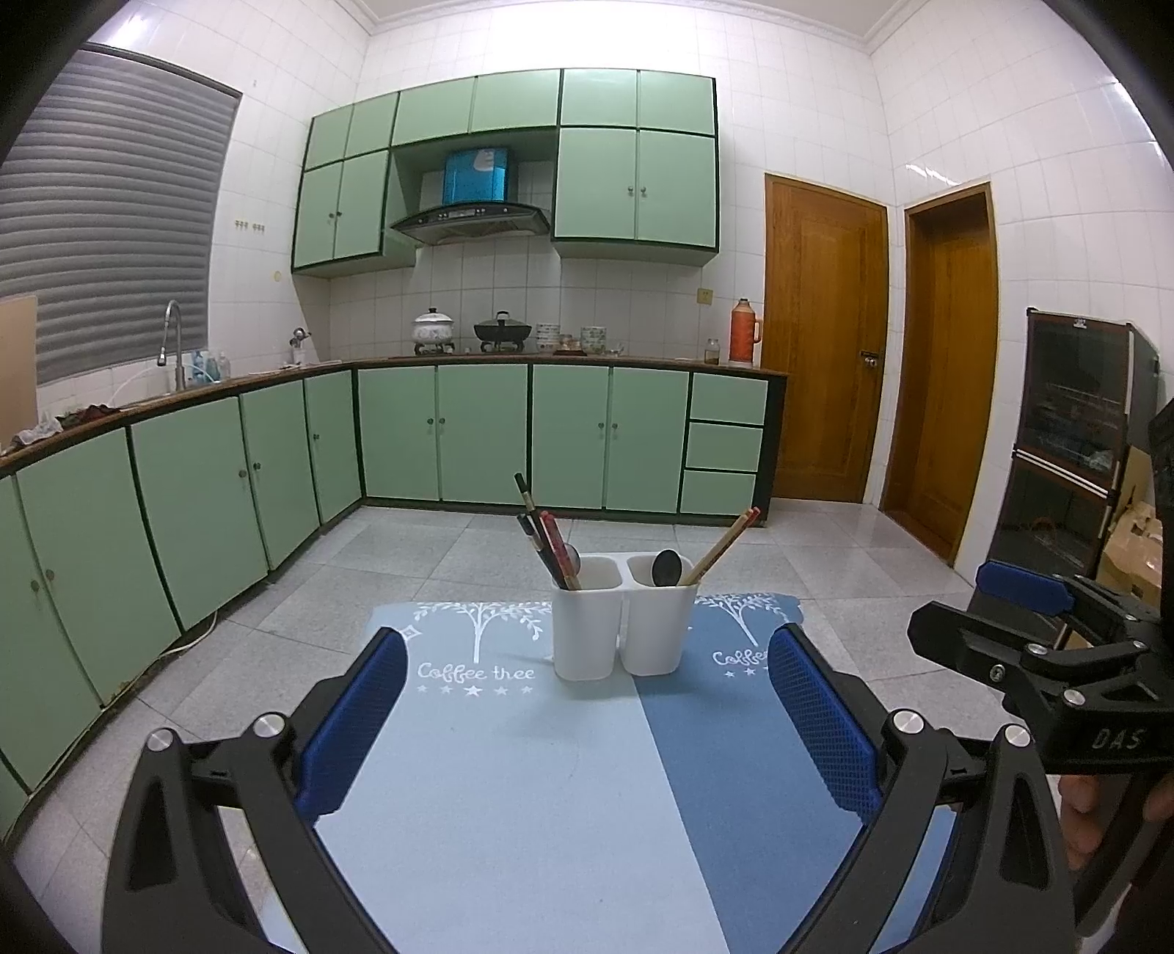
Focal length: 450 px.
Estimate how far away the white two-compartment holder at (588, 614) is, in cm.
46.0
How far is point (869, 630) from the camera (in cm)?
132.8
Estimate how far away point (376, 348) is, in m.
2.476
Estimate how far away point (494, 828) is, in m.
0.281
